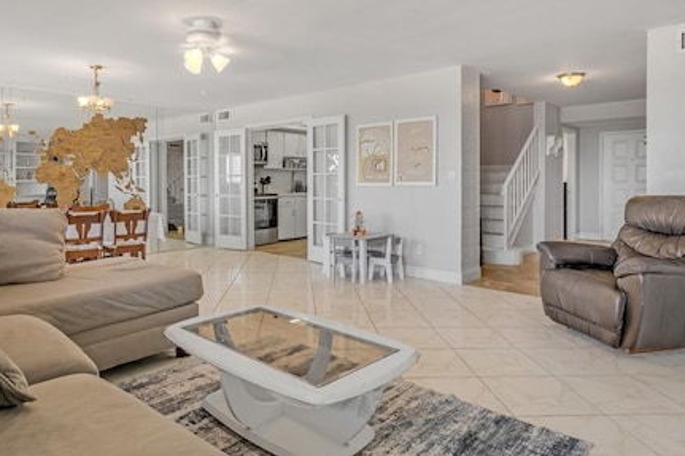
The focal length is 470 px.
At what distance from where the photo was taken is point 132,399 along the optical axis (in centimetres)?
148

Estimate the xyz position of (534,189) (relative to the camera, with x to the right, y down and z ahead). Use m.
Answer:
(2.84, -0.60, 7.13)

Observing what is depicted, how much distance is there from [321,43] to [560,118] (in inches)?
208

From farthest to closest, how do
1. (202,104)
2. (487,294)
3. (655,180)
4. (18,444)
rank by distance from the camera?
(202,104)
(487,294)
(655,180)
(18,444)

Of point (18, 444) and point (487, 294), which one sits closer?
point (18, 444)

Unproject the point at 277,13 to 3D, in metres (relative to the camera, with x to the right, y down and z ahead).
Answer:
(-0.48, -1.58, 3.27)

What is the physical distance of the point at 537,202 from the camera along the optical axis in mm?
7363

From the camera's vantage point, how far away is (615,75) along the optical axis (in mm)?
5462

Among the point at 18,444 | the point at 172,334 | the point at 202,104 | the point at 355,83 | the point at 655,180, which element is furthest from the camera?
the point at 202,104

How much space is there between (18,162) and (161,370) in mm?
8125

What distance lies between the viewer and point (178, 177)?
10.4 metres

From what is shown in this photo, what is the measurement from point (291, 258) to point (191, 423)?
476cm

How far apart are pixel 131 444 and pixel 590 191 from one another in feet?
29.1

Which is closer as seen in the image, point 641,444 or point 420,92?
point 641,444

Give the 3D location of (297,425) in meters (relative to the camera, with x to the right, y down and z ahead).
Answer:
(-0.21, 0.87, 2.16)

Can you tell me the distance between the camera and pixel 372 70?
515 centimetres

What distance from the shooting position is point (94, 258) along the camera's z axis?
4745mm

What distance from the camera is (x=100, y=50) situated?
13.4ft

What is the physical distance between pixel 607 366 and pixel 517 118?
557 cm

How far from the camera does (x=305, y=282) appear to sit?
5351 mm

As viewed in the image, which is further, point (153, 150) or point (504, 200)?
point (153, 150)

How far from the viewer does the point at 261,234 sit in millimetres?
8380

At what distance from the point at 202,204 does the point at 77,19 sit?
5060mm
